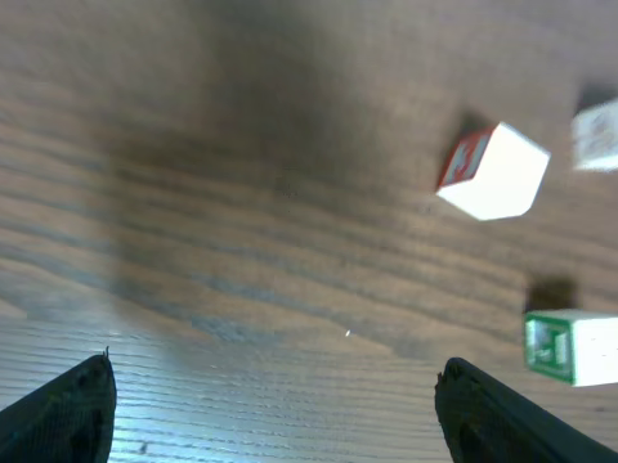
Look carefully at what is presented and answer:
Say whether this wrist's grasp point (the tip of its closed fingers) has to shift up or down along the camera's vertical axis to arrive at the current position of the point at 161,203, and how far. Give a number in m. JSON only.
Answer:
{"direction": "up", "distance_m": 0.046}

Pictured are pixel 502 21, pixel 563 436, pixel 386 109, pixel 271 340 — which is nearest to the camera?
pixel 563 436

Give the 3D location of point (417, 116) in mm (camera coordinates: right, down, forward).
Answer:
(54, -58, 215)

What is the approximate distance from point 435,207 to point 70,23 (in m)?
0.19

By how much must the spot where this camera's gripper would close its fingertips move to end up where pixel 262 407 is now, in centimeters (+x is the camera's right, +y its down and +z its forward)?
(-1.3, 4.4, 8.8)

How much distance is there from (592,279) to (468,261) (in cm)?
8.1

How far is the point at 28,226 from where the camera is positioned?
158 mm

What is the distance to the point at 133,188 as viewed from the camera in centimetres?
17.2

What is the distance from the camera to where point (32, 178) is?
6.30 inches

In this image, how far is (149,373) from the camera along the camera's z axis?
0.17 meters

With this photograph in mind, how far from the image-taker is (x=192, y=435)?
0.17m

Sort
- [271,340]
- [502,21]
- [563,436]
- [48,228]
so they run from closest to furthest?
[563,436]
[48,228]
[271,340]
[502,21]

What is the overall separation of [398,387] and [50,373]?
0.502 ft

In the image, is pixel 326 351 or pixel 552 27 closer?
pixel 326 351

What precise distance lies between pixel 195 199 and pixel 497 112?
16.6cm

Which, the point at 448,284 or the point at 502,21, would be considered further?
the point at 502,21

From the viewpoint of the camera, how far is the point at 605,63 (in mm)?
256

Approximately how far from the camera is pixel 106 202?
0.17 meters

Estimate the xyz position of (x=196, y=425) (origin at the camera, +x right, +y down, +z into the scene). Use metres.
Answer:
(-0.048, 0.082, 0.174)

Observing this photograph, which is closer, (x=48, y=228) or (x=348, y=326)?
(x=48, y=228)

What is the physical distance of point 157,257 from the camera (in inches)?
6.81

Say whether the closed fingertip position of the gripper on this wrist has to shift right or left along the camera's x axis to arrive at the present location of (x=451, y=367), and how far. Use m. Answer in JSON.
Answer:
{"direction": "right", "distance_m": 0.039}

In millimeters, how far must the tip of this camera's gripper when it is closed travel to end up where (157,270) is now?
98

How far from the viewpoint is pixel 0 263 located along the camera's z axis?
15.5 cm

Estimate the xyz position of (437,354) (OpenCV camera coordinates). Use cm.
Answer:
(6.3, 6.1, 21.0)

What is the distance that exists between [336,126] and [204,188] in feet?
0.23

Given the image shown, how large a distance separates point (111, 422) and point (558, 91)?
10.56 inches
